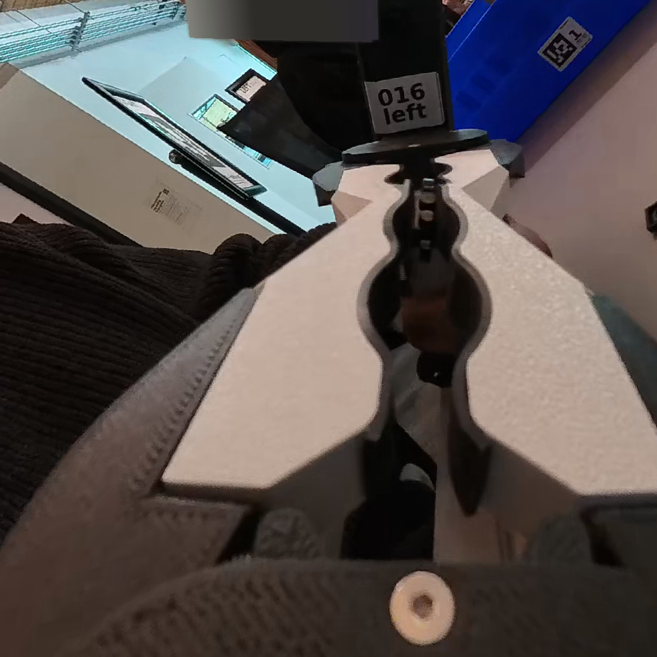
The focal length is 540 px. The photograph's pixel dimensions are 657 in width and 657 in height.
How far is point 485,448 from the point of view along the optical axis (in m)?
0.071

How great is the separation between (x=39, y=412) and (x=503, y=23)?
1.410 ft

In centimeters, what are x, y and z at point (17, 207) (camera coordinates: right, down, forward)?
(-44.6, -18.9, 87.4)

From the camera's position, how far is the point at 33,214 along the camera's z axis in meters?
0.875

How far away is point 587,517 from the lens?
0.062 meters

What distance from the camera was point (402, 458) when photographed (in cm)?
37.7

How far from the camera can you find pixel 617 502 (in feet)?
0.205

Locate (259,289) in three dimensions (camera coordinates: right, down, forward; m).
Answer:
(-0.011, -0.008, 0.100)

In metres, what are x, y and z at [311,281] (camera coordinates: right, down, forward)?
(-0.002, -0.009, 0.099)

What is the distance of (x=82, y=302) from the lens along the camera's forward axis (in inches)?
14.81

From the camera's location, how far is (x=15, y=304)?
36.0cm

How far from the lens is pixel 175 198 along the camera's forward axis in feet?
13.331

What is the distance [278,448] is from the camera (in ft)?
0.243
